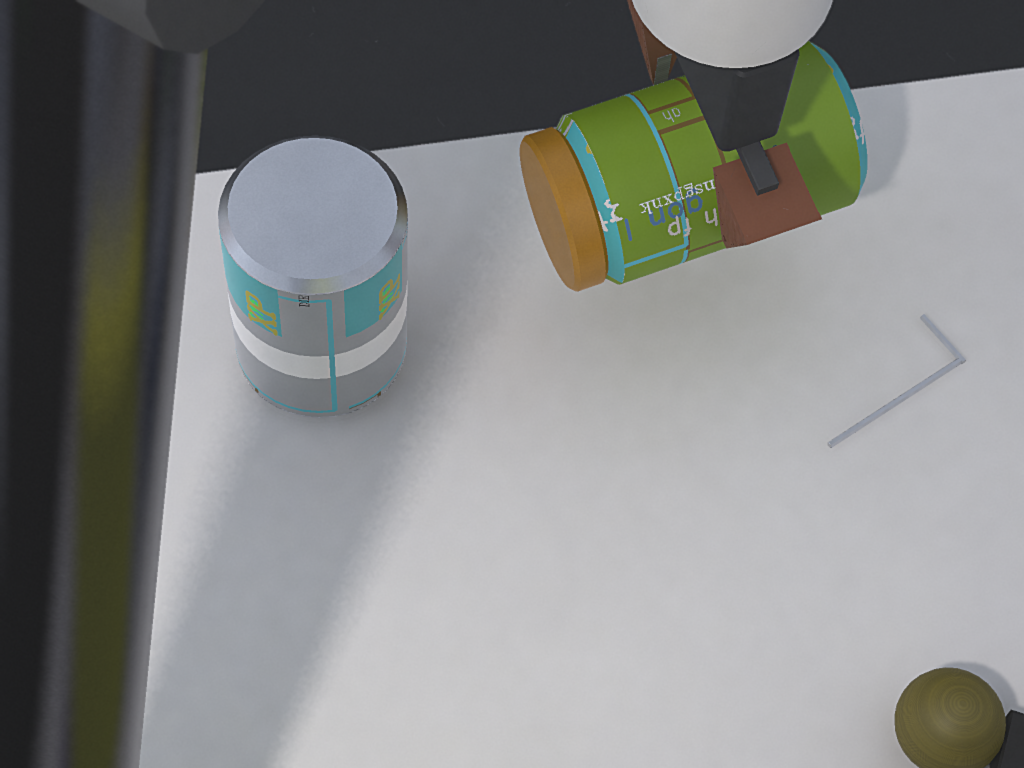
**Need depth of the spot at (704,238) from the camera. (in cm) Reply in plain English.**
Seen from the camera, the spot at (704,238) lies at a depth of 83.9 cm.

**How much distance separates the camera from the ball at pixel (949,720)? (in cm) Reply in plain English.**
From the lens, the ball at pixel (949,720) is about 78.1 cm away.

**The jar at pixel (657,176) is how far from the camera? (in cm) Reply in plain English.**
The jar at pixel (657,176) sits 82.0 cm from the camera.

